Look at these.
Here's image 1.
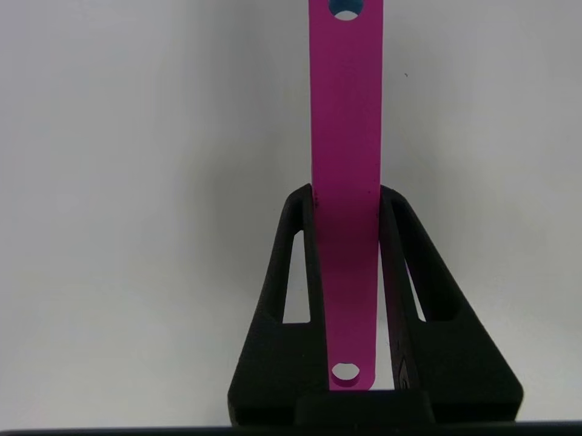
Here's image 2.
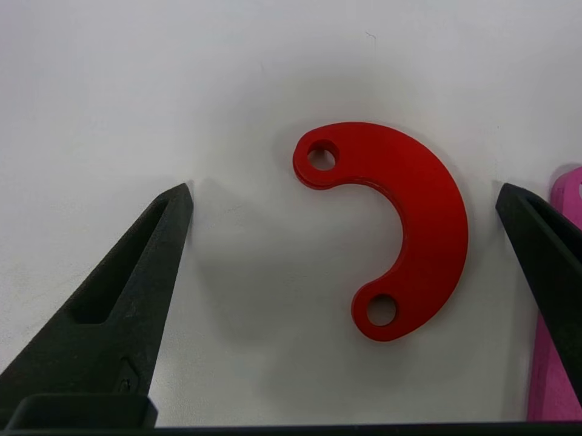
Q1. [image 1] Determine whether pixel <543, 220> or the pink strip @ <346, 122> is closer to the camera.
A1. pink strip @ <346, 122>

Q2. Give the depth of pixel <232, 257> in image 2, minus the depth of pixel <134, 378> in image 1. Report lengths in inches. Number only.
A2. -2.0

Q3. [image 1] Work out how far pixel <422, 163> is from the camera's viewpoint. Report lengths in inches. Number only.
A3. 6.3

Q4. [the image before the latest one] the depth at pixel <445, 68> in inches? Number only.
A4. 6.2

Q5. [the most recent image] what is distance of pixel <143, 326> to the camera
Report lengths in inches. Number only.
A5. 3.4

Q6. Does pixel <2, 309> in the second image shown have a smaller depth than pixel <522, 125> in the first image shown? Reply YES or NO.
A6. YES.

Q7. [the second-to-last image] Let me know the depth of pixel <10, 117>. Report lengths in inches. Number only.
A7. 7.0

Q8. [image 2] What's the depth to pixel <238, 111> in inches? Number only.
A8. 5.3

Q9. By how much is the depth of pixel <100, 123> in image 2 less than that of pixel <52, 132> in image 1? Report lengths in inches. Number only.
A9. 1.5

